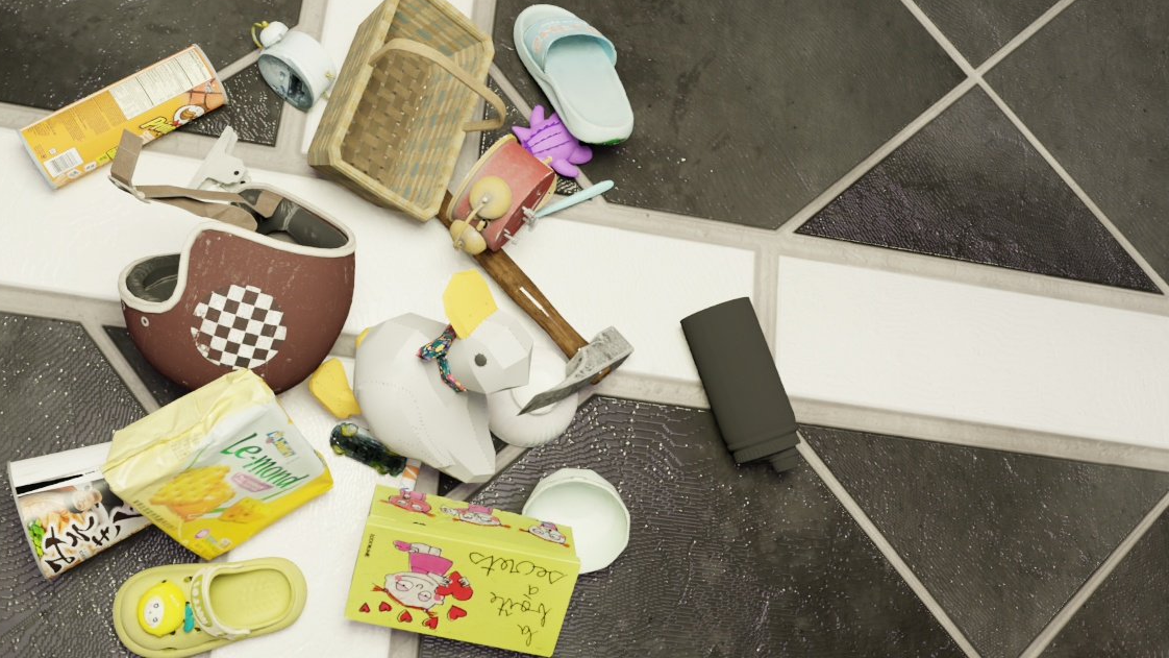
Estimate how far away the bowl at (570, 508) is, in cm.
104.1
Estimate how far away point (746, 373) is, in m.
1.07
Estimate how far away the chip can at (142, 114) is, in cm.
107.8
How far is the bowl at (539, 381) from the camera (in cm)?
107.8
